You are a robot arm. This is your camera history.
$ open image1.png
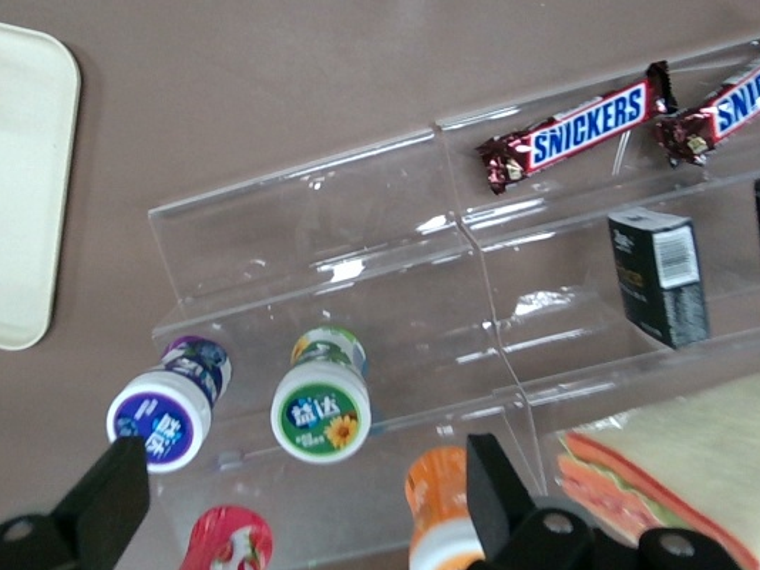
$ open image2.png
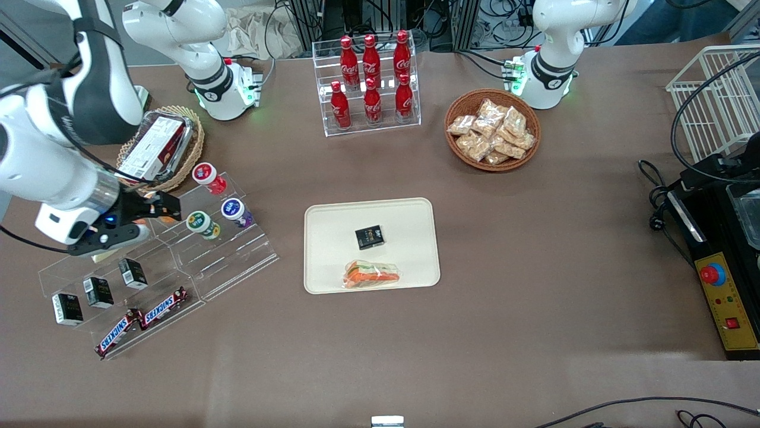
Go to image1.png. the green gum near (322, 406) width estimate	5 centimeters
